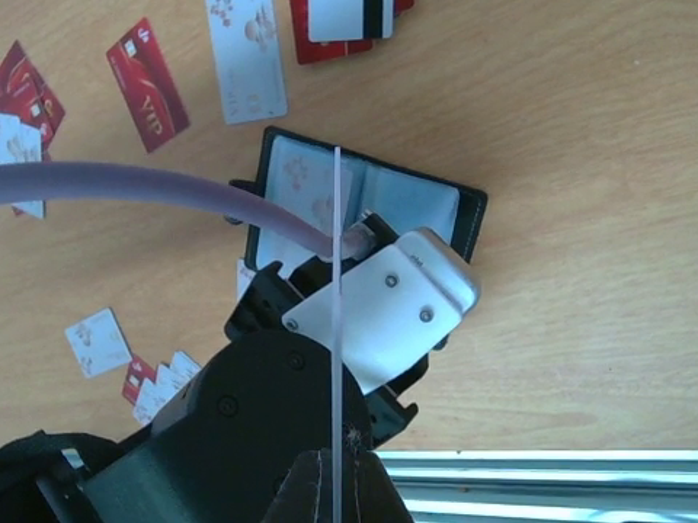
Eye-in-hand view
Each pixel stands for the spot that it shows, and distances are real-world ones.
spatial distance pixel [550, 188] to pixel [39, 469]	267 mm.
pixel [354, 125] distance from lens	356 mm.
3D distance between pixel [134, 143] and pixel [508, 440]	353 mm.
